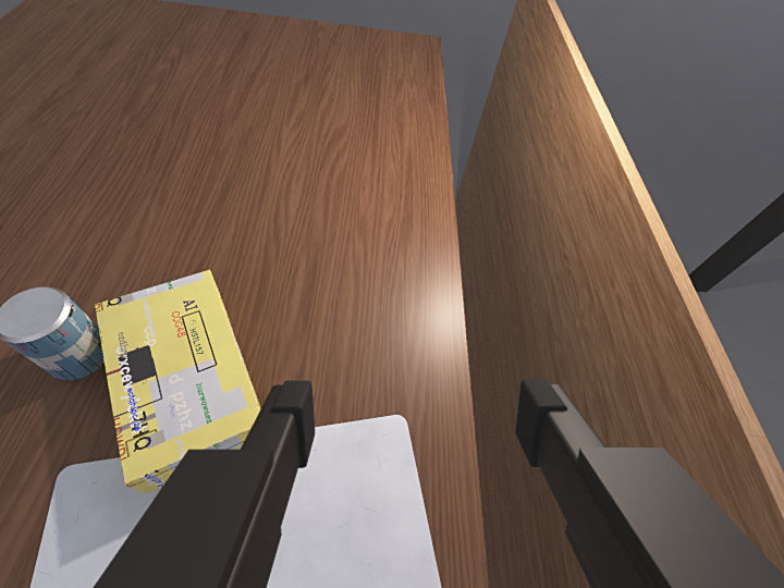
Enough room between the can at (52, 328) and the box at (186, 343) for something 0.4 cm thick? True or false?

True.

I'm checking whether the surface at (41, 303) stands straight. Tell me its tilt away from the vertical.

90 deg.

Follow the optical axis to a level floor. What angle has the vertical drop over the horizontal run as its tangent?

55 deg.

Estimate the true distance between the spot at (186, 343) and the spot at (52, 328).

13.4 cm.

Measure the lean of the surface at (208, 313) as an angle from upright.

90 deg.

